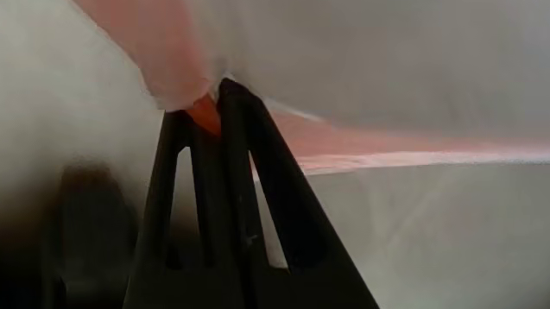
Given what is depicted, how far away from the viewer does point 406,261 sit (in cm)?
83.8

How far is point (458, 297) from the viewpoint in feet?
3.28

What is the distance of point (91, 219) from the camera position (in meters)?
0.44

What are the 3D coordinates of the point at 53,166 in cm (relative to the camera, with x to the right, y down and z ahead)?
(-20.2, 1.1, 49.0)

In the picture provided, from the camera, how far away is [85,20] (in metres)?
0.38

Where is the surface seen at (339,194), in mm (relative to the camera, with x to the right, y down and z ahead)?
(67, 43, 650)

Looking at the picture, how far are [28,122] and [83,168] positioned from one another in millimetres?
79

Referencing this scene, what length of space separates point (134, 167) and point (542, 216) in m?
0.57

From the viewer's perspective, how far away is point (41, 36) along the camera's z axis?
380 mm

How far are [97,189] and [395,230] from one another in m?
0.42

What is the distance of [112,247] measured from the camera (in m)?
0.43

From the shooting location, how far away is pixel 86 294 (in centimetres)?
42.0

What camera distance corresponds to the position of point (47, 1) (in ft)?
1.18

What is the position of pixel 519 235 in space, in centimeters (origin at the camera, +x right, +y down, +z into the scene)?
(32.9, 10.9, 85.8)

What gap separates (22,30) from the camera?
1.218 feet

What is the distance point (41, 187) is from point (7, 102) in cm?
11.7
